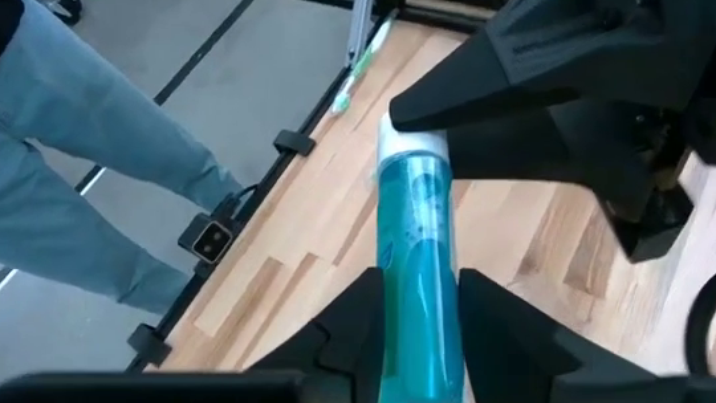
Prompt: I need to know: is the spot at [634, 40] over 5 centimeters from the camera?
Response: yes

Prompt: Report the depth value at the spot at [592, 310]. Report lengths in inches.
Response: 15.5 inches

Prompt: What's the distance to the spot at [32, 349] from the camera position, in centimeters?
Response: 163.3 centimeters

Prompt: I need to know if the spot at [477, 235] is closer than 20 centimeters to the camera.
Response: no

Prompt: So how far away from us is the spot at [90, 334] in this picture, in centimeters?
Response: 158.6 centimeters

